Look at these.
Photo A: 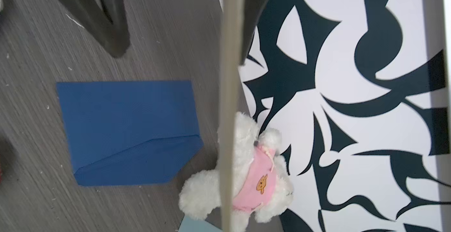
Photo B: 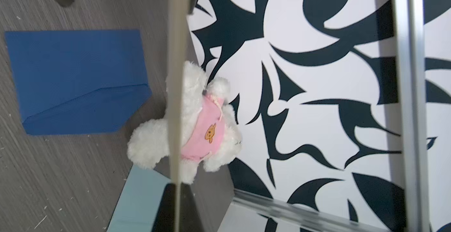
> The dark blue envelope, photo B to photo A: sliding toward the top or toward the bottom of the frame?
toward the bottom
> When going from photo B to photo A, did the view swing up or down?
up
